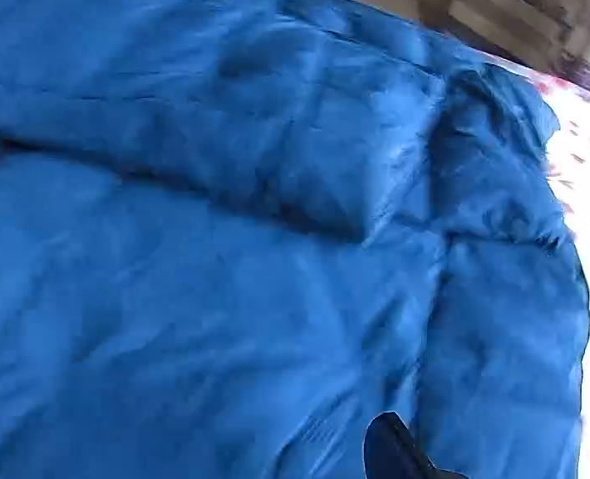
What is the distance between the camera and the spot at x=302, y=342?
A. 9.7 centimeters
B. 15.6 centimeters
B
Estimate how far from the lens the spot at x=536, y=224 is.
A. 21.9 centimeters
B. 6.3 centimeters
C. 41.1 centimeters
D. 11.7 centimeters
A
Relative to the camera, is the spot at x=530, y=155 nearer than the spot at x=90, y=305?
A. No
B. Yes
A
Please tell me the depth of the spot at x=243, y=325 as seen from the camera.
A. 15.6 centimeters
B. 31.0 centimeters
A
